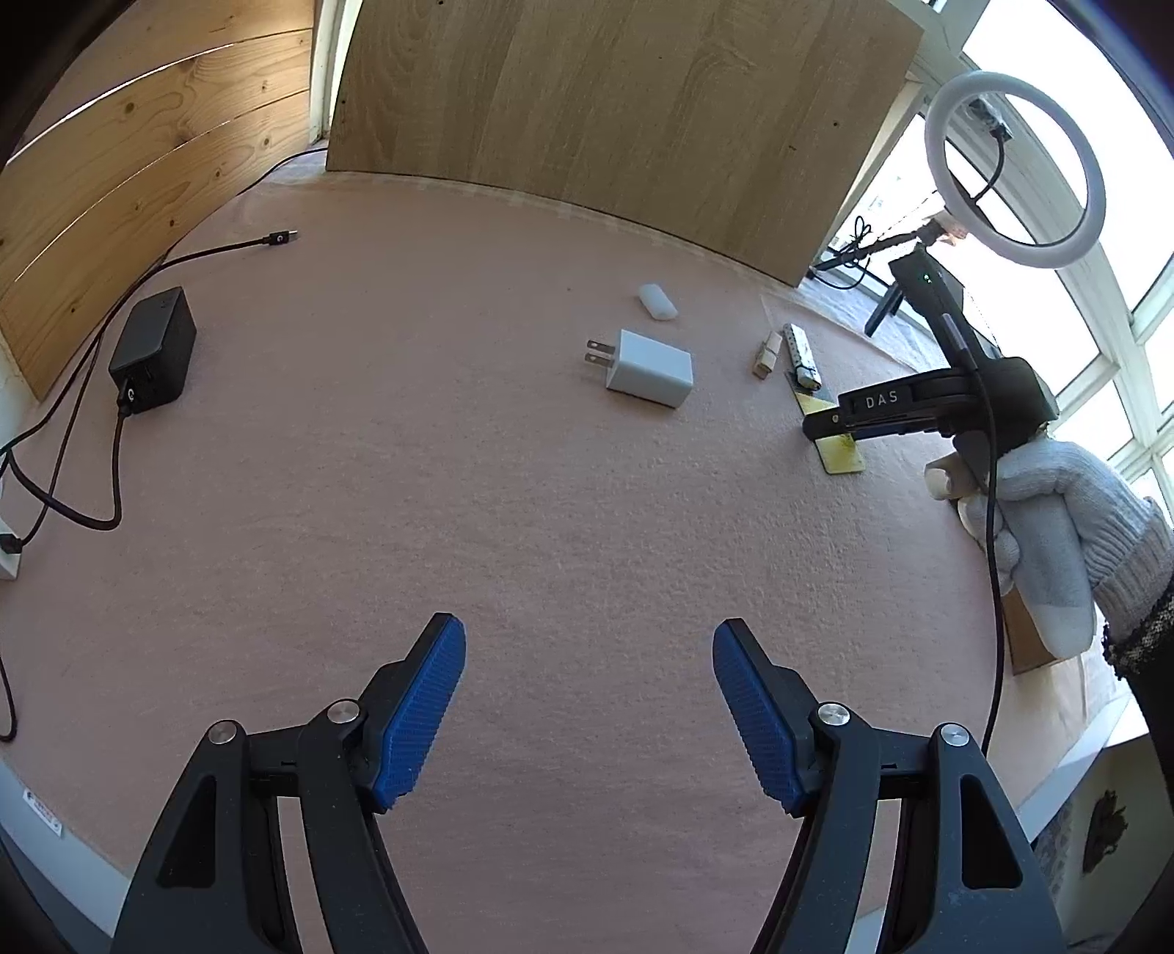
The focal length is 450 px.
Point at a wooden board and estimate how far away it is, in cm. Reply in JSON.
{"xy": [719, 124], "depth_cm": 31.4}
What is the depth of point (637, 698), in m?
0.18
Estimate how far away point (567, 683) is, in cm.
17.1
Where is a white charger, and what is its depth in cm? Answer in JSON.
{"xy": [646, 369], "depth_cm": 24.5}
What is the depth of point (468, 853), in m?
0.12
